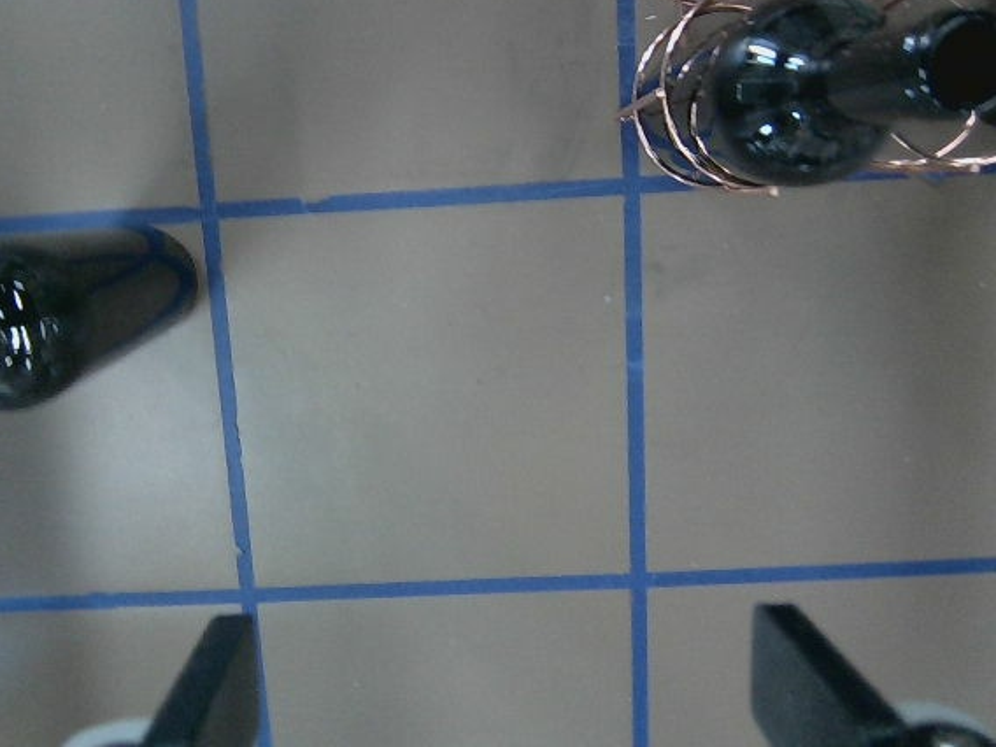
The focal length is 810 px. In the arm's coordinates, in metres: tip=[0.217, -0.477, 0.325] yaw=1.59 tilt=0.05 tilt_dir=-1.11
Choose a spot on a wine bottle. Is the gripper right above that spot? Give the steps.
Wine bottle: at (11, 318)
Going straight down, the gripper lands at: (484, 361)
Offset right in the picture: about -0.185 m
Offset up in the picture: about 0.048 m
Picture right, in the arm's axes = (cos(yaw), sin(yaw)) = (cos(1.59), sin(1.59)) = (-0.019, 1.000)
Picture up, in the arm's axes = (-sin(yaw), cos(yaw)) = (-1.000, -0.019)
Move = offset right * picture right + offset up * picture up = -0.185 * (-0.019, 1.000) + 0.048 * (-1.000, -0.019) = (-0.044, -0.186) m
New position = tip + move = (0.217, -0.477) + (-0.044, -0.186) = (0.173, -0.663) m
Distance to move = sqrt((-0.044)^2 + (-0.186)^2) = 0.191 m
Lined up (within 0.02 m)? 0.191 >= 0.02, so no
